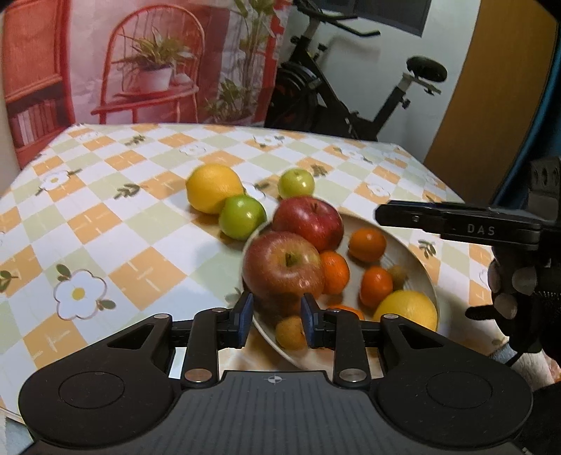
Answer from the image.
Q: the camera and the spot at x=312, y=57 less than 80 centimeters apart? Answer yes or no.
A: no
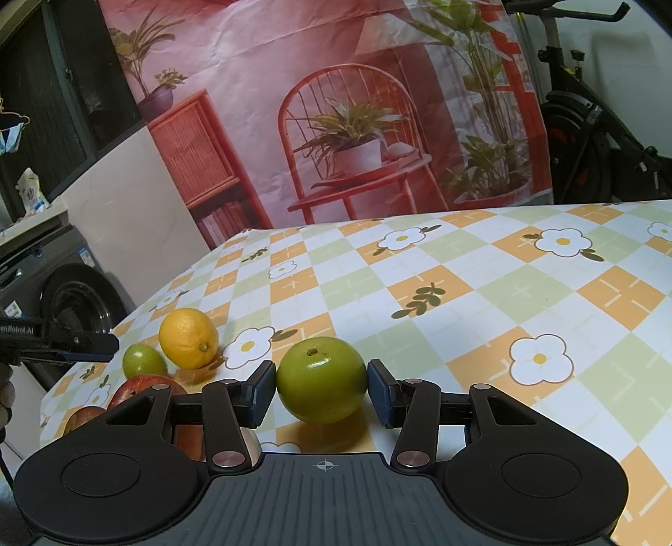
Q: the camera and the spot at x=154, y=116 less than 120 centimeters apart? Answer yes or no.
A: yes
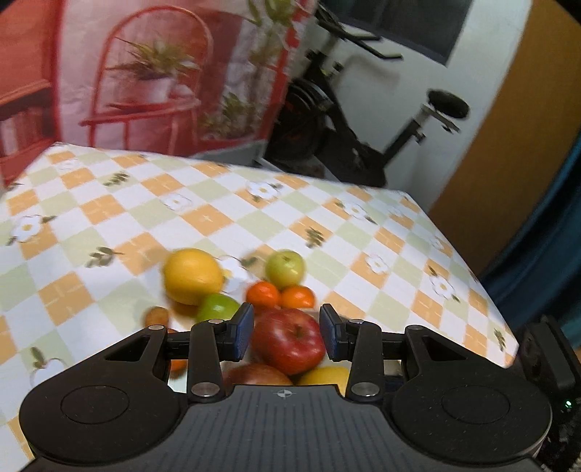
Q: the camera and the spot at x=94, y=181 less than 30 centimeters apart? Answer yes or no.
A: no
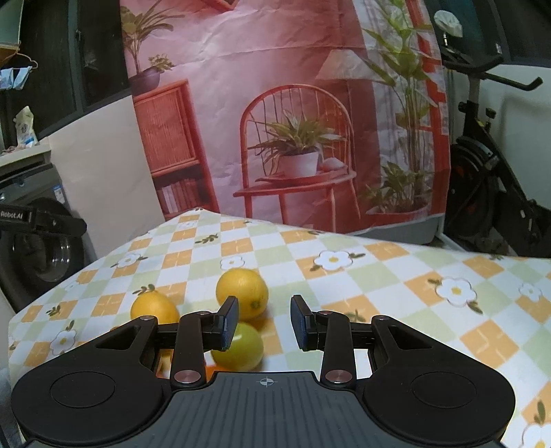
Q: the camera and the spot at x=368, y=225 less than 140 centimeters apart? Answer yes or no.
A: yes
